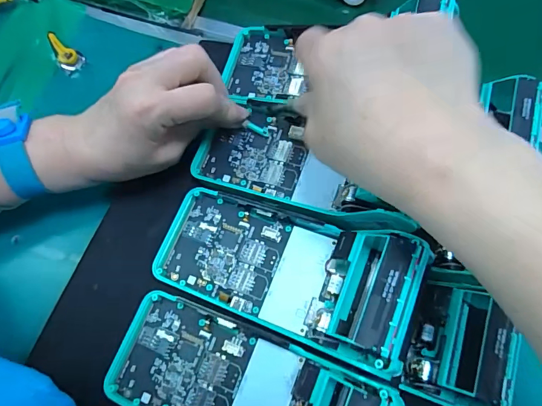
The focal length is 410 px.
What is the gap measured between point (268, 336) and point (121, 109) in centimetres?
17.7

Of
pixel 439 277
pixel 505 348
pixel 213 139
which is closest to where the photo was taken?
pixel 505 348

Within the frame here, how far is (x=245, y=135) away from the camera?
0.323 meters

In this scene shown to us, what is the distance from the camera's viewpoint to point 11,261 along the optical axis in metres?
0.341

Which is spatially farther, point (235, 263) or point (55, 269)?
point (55, 269)

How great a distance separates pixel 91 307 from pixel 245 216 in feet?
0.443

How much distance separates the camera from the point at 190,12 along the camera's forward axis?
39.3cm

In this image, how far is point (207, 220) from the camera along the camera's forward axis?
0.304 m

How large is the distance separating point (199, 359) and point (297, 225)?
11.1cm

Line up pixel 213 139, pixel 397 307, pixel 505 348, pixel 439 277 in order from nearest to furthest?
pixel 397 307 → pixel 505 348 → pixel 439 277 → pixel 213 139

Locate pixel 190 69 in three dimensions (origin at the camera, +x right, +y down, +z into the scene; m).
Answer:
(-0.054, -0.089, 0.275)

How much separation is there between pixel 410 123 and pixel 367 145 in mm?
20

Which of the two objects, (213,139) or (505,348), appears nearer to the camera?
(505,348)

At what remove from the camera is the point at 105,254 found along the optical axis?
1.060 ft

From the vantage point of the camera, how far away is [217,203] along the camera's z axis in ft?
1.004

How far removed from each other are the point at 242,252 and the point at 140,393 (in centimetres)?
11.2

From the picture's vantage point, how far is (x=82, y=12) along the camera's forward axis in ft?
1.337

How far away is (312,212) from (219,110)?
0.310 feet

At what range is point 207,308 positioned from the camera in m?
0.273

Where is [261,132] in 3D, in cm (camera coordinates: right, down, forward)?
(-0.8, -5.6, 32.1)

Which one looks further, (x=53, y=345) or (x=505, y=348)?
(x=53, y=345)

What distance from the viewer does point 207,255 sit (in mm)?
294

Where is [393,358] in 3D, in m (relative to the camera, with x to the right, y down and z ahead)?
(0.062, 0.079, 0.207)
